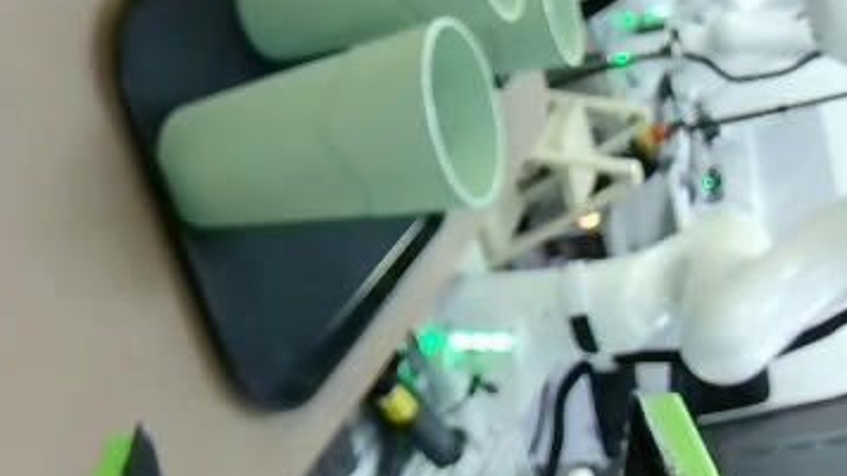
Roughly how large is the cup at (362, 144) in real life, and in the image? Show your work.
True size ≈ 17.1 cm
Edge pixels: (176, 208), (496, 100)
Size in the image = sqrt((496 - 176)^2 + (208 - 100)^2) = 338 px
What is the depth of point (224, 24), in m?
0.517
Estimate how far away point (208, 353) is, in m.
0.450
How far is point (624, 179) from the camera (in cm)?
205.1
